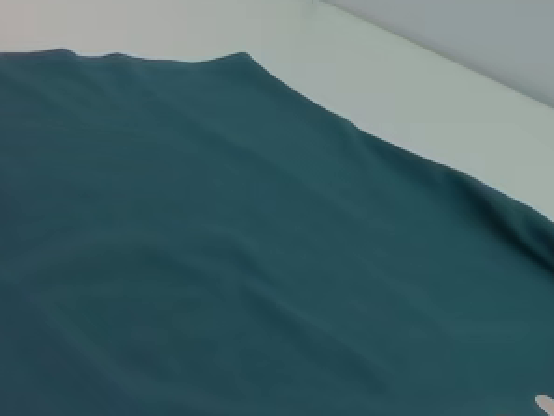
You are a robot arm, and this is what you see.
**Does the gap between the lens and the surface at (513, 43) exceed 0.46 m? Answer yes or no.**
Yes.

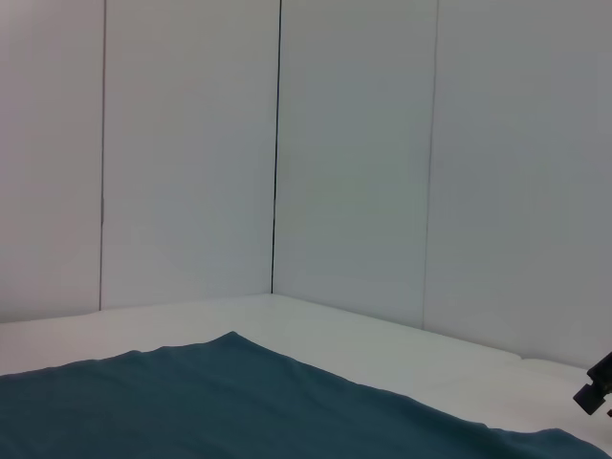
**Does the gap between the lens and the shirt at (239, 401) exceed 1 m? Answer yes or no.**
No.

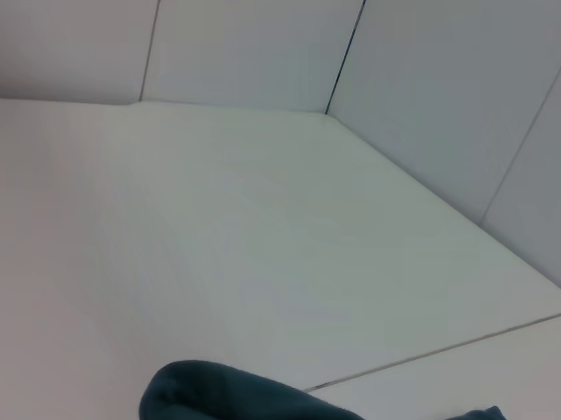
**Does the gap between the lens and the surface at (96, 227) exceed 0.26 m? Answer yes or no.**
Yes.

